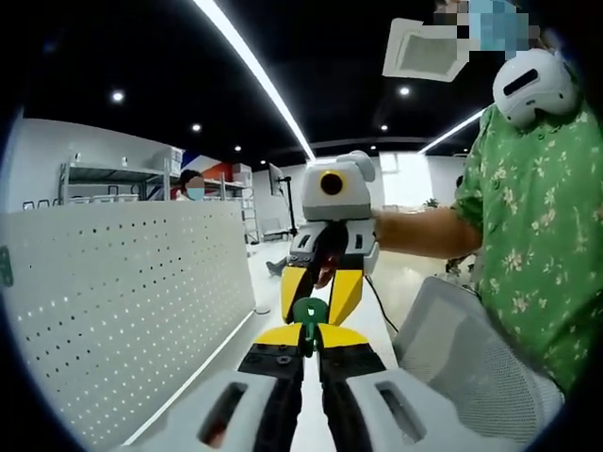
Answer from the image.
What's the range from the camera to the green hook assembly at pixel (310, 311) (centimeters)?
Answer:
Roughly 12.9 centimeters
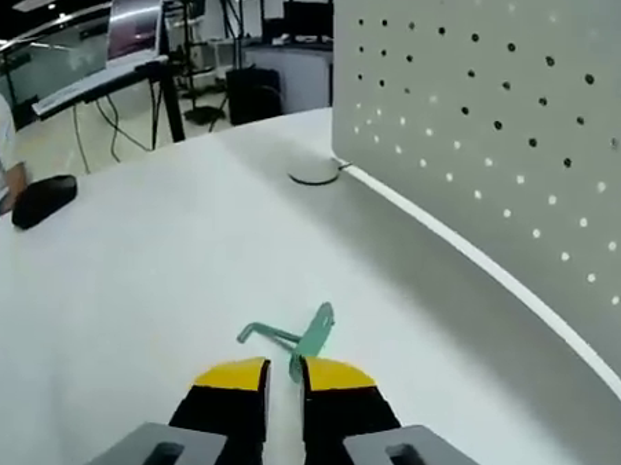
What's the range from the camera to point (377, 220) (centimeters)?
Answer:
Roughly 23.4 centimeters
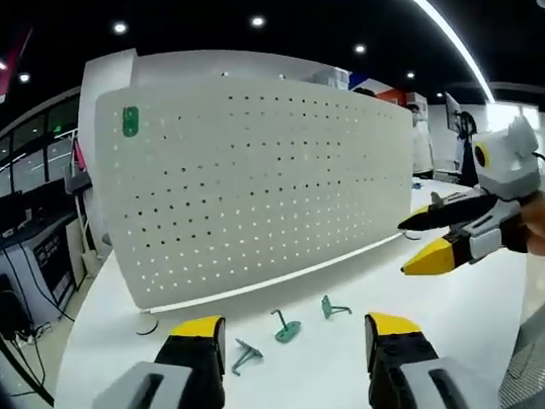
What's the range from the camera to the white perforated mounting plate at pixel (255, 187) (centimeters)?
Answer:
Roughly 34.5 centimeters
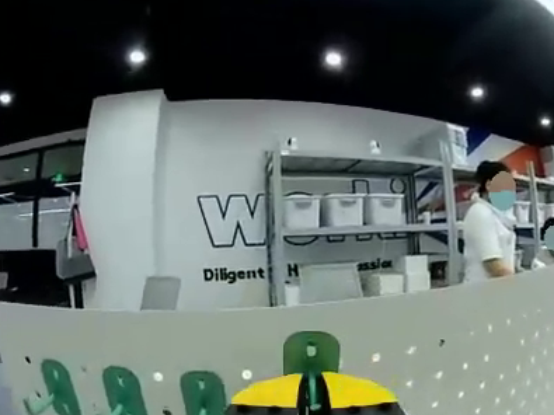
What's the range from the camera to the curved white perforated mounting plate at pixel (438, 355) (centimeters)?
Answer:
Roughly 16.0 centimeters
